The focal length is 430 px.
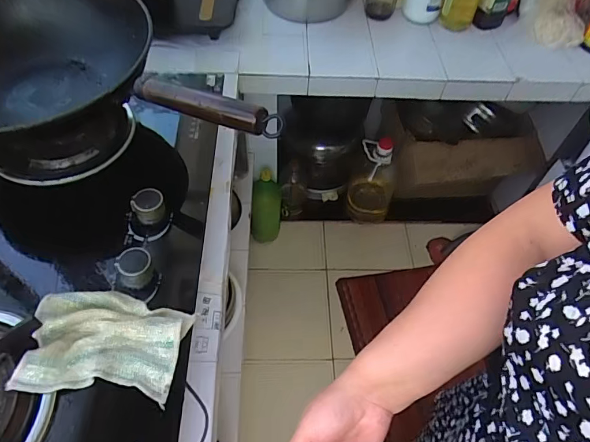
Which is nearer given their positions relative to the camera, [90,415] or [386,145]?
[90,415]

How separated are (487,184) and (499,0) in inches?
27.99

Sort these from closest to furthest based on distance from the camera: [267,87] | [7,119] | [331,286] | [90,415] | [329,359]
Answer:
[90,415] → [7,119] → [267,87] → [329,359] → [331,286]

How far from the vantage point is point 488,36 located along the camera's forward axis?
1012 millimetres

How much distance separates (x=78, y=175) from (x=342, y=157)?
3.092ft

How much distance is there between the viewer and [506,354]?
31.7 cm

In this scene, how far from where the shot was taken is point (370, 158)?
1.318 m

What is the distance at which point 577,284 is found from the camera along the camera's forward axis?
27.3 cm

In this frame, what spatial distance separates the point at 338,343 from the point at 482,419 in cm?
93.7

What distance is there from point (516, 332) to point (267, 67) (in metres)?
0.981

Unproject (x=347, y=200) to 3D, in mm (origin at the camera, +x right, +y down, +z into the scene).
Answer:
(192, -75, 1568)

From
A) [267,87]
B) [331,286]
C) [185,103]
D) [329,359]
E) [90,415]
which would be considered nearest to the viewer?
[90,415]

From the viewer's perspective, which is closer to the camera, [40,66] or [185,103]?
[185,103]

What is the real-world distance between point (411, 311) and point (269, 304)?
103.3 cm

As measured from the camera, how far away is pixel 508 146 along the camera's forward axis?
51.08 inches

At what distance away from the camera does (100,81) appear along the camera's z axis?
0.649 metres

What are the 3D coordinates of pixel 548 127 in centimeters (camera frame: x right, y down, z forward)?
(74.0, -27.2, 124.7)

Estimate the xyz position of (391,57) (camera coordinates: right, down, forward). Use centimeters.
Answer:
(22.3, -37.9, 99.0)

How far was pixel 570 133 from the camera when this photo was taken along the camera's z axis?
124.3cm

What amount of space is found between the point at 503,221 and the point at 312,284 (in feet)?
3.601

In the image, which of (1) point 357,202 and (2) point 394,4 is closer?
(2) point 394,4

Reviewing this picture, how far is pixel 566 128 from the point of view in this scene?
1240mm

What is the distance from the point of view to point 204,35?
1.017 meters
